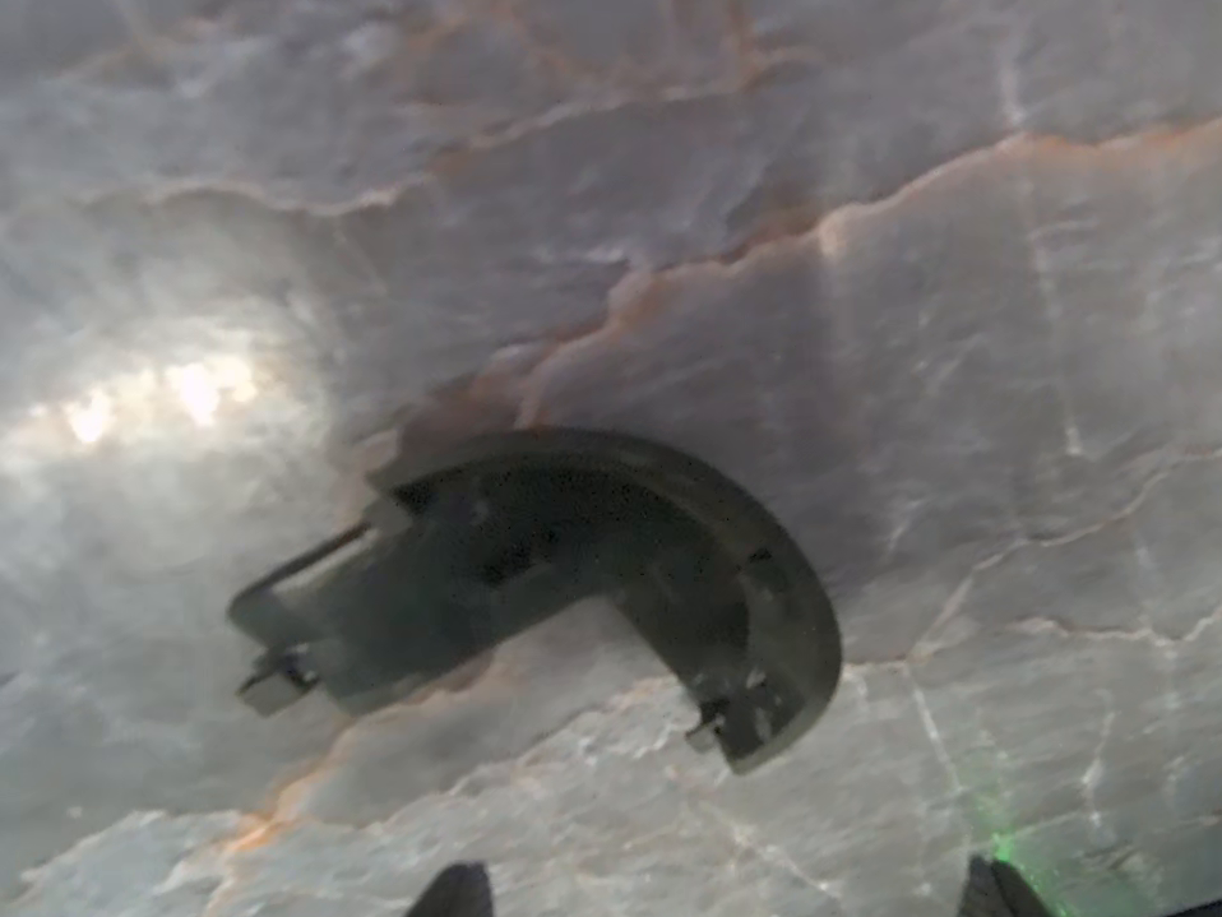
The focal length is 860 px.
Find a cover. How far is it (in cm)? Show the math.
Location: (579, 563)
Edge pixels: (299, 554), (839, 622)
Span in pixels = sqrt((839 - 299)^2 + (622 - 554)^2) = 544 px
Physical span: about 5.8 cm
Depth = focal length * physical span / span in pixels = 860 * 5.8 / 544 = 9.2 cm
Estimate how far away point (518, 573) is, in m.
0.09
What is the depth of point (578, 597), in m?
0.09
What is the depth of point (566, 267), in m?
0.07
